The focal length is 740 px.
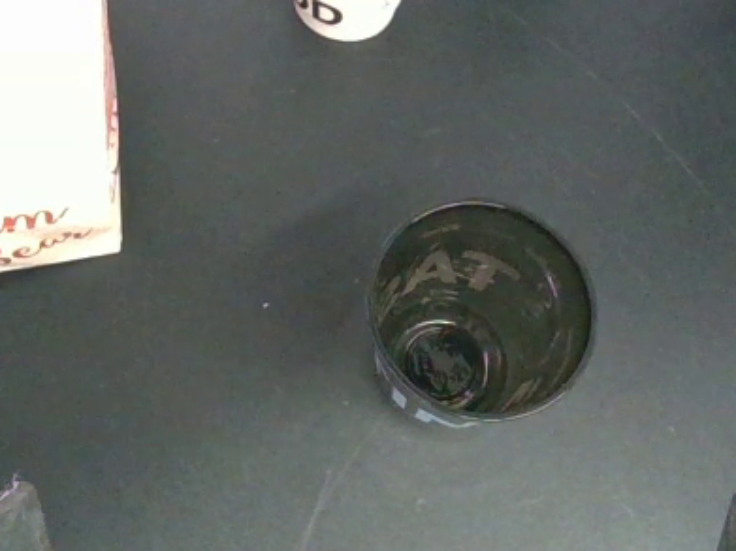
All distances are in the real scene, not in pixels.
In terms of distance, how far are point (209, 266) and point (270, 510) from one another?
0.122 metres

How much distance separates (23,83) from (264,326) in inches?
6.35

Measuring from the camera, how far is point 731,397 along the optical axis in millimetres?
371

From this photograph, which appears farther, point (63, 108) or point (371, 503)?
point (371, 503)

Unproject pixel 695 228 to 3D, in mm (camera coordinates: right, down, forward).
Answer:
(182, -26, 406)

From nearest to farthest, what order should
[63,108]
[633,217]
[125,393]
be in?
[63,108] → [125,393] → [633,217]

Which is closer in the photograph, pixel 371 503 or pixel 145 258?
pixel 371 503

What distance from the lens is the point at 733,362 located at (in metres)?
0.378

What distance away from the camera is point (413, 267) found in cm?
32.5

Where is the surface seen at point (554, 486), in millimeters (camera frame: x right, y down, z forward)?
(88, 100, 346)

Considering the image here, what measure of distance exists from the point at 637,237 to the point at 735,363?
83 millimetres

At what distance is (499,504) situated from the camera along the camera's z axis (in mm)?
341

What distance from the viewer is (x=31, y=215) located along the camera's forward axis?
306 mm

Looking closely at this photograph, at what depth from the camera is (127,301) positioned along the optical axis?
360 mm

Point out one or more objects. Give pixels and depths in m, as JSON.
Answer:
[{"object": "open black cup", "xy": [484, 311], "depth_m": 0.357}, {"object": "black table", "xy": [153, 392], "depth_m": 0.345}]

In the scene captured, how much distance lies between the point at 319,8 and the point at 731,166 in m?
0.253

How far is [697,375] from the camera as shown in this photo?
0.374m

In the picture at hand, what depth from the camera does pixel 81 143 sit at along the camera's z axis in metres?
0.279
